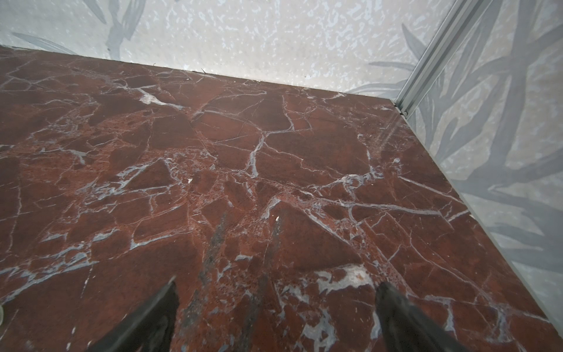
Prompt: Using depth, how far is the spot at pixel [150, 35] from the spot at pixel [382, 59]?
Response: ~446 millimeters

Prompt: Is the spot at pixel [150, 142] nearer the camera than the spot at pixel [451, 42] is? Yes or no?
Response: yes

Prompt: Which is nearer to us in this shot, the spot at pixel [150, 35] or the spot at pixel [81, 128]?
Response: the spot at pixel [81, 128]

Prompt: farther from camera: the spot at pixel [318, 161] or the spot at pixel [382, 59]?
Response: the spot at pixel [382, 59]

Prompt: How far away from the viewer does the spot at pixel [52, 223] sit?
Response: ~169 millimeters

